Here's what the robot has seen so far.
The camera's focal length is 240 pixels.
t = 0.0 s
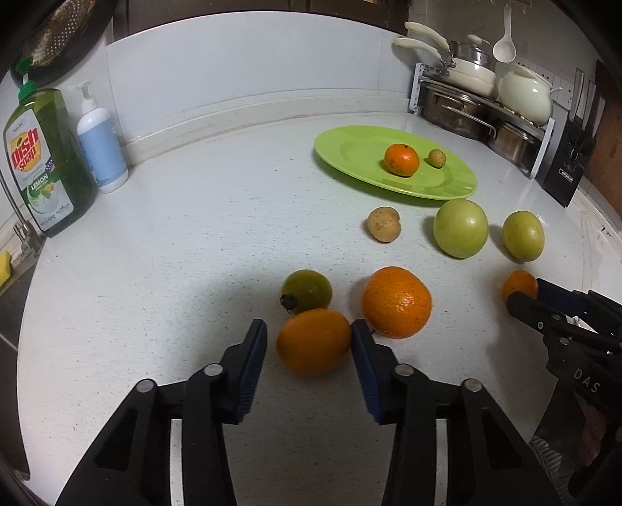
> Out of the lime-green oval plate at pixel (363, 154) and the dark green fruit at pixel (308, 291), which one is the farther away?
The lime-green oval plate
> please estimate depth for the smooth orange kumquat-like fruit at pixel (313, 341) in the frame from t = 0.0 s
0.101 m
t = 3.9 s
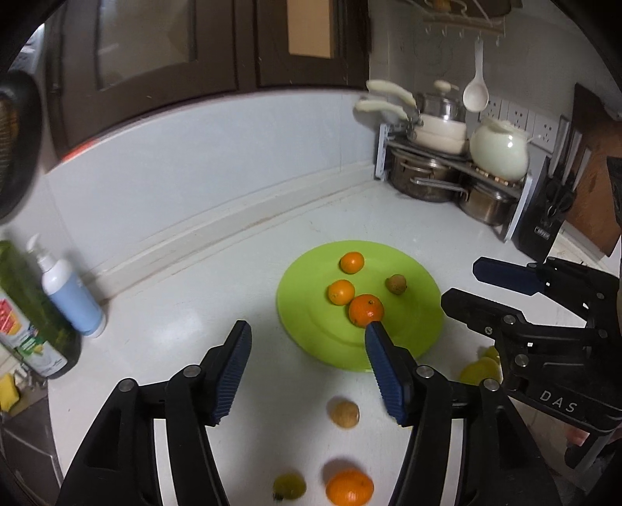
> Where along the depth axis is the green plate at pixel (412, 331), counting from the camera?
0.263 m
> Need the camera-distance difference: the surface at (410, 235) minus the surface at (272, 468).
0.273 m
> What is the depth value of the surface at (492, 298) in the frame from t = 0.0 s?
0.149 m
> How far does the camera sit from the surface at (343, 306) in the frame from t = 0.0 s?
0.148 m
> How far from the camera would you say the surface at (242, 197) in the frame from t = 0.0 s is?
0.227 m
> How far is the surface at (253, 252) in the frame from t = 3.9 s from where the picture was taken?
0.402 m
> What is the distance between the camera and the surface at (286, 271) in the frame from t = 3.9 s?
0.333 m
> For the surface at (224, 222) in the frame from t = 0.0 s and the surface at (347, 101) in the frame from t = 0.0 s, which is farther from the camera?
The surface at (347, 101) in the frame from t = 0.0 s
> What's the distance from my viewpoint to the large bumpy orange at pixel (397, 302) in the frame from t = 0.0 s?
0.111 m
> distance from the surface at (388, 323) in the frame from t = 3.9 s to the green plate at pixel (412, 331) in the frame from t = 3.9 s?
0.033 m
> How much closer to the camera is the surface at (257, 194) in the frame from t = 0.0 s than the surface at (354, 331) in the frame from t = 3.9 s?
0.045 m
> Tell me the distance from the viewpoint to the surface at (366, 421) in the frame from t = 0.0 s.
0.101 m
